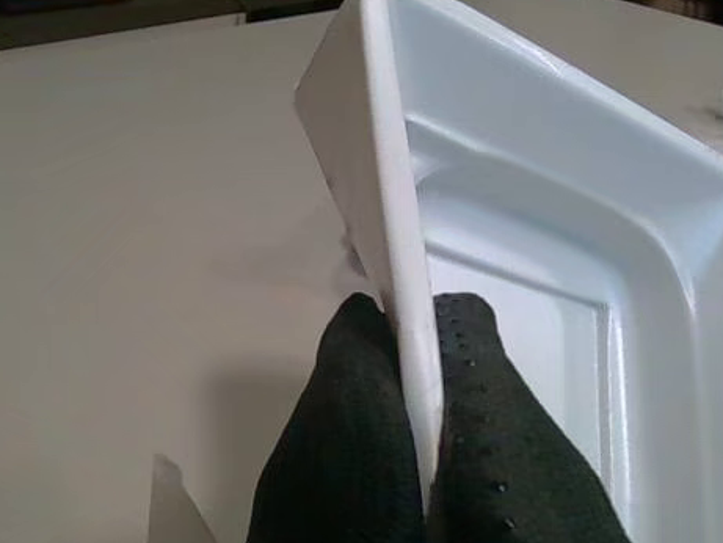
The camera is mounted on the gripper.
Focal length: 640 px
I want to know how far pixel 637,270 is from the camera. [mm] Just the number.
153
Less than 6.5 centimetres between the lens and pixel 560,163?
no
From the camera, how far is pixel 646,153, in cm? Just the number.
13.9
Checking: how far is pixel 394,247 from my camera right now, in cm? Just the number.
7.2
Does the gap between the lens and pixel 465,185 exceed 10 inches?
no
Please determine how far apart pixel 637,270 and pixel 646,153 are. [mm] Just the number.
29
